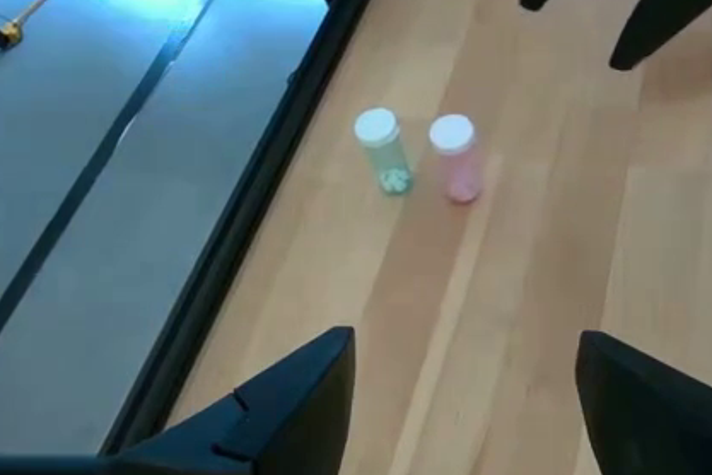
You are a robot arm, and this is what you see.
The camera is separated from the bottle at pixel (376,129) by 0.342 m.
The gripper is lined up with the bottle at pixel (376,129) once it moves 0.037 m to the left and 0.015 m up.
